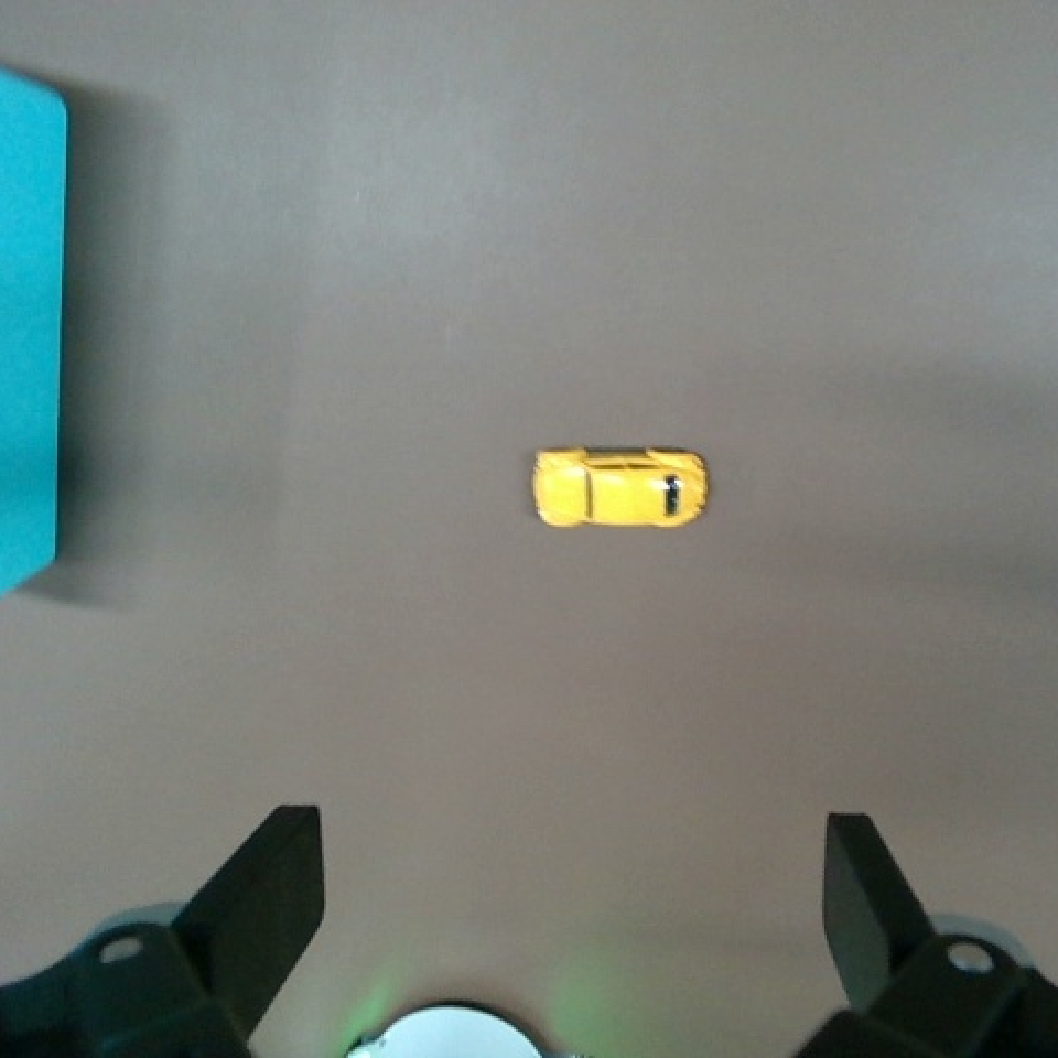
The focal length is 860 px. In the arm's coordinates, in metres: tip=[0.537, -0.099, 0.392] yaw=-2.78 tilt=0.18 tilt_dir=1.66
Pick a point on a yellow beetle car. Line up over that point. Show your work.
Yellow beetle car: pixel (622, 488)
Going straight down, the gripper lands at: (640, 482)
Offset right in the picture ≈ -0.011 m
Offset up in the picture ≈ -0.003 m
Picture right, in the arm's axes = (cos(yaw), sin(yaw)) = (cos(-2.78), sin(-2.78)) = (-0.935, -0.354)
Picture up, in the arm's axes = (-sin(yaw), cos(yaw)) = (0.354, -0.935)
Move = offset right · picture right + offset up · picture up = -0.011 · (-0.935, -0.354) + (-0.003) · (0.354, -0.935) = (0.009, 0.007) m
Goal = tip + move = (0.537, -0.099) + (0.009, 0.007) = (0.546, -0.092) m
Length of the move = √(0.009² + 0.007²) = 0.011 m
Lined up before moving (within 0.02 m)? 0.011 < 0.02, so yes
